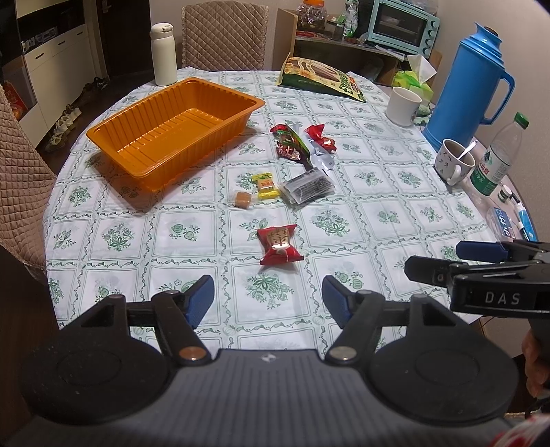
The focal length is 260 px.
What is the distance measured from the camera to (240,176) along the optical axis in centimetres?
40.1

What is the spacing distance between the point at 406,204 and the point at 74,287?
52.5cm

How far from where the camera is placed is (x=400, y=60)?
103.8 cm

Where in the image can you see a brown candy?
(242,199)

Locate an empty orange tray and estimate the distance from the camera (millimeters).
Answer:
[172,134], 462 millimeters

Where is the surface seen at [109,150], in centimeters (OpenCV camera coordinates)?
(-24.3, -10.2, 32.9)

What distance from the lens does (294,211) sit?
14.32 inches

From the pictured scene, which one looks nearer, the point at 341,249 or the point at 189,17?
the point at 341,249

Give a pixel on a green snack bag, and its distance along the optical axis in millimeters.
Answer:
[323,79], 627 millimeters

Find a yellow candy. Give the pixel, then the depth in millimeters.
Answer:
[265, 186], 376 millimeters

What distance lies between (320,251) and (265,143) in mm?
236

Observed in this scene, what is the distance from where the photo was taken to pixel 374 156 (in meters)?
0.470

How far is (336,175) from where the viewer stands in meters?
0.422

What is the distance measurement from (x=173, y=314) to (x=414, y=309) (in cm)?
8.4

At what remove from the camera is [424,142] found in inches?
20.98

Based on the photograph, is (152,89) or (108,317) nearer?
(108,317)

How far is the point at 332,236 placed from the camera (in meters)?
0.343

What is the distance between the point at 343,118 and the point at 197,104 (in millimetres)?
339

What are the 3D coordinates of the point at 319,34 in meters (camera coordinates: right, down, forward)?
(0.250, -0.896, 1.007)

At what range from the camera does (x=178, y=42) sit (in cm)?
119.5

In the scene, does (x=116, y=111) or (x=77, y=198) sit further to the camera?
(x=116, y=111)

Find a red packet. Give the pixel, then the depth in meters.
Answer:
(280,242), 0.293 meters

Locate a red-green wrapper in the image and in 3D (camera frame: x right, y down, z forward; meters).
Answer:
(290, 143), at (0.040, -0.132, 0.442)
